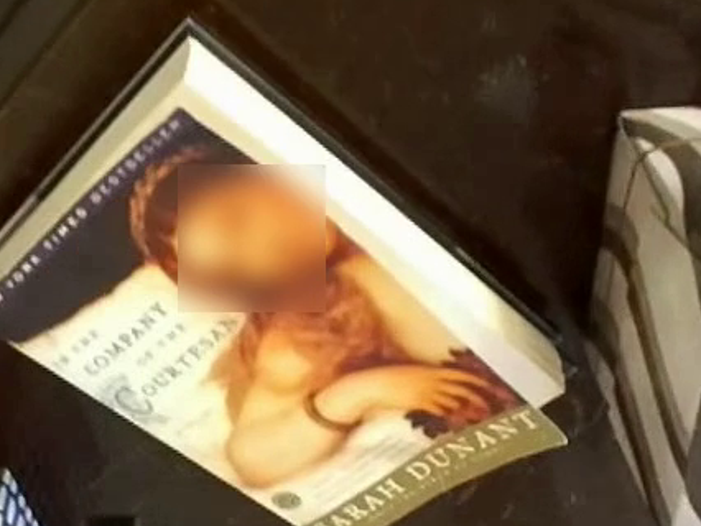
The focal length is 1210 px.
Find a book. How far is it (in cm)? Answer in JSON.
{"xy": [211, 273], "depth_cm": 44.1}
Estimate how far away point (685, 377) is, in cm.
41.0
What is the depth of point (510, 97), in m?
0.47
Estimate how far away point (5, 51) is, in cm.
58.6
